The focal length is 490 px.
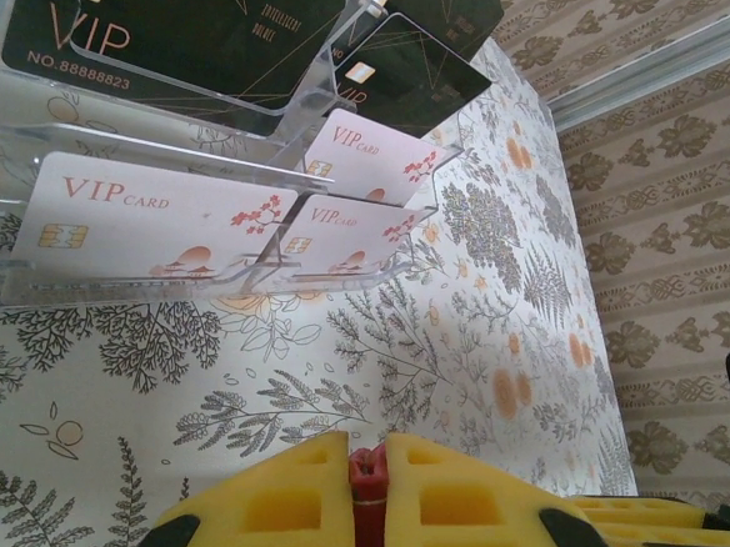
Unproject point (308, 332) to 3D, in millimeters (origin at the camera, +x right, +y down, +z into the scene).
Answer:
(-28, 29, 236)

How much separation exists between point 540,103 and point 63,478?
0.777m

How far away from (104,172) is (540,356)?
427 millimetres

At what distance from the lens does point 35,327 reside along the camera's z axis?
147 millimetres

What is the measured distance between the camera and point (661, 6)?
646 mm

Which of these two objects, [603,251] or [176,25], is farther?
[603,251]

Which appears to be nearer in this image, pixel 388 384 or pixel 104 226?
pixel 104 226

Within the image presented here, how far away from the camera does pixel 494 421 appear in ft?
1.181

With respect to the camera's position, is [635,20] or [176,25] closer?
[176,25]

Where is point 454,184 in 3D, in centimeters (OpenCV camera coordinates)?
(7.6, -7.6, 41.6)

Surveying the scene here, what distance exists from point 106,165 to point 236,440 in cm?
11.5

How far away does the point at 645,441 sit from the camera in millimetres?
657

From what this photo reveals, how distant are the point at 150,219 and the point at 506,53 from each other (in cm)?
68.4

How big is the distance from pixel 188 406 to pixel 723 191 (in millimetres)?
750

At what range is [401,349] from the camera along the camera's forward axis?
0.294m

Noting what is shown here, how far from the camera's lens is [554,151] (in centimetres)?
73.0

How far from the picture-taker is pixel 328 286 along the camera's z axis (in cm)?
24.9

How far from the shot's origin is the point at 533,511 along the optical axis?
62 millimetres

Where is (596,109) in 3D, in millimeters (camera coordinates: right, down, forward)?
(374, -265, 786)

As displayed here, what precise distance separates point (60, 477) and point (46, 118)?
118 millimetres

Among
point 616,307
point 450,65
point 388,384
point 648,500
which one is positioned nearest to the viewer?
point 648,500

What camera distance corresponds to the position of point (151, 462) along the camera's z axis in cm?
16.3

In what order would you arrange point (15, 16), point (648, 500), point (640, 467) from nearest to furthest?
1. point (15, 16)
2. point (648, 500)
3. point (640, 467)
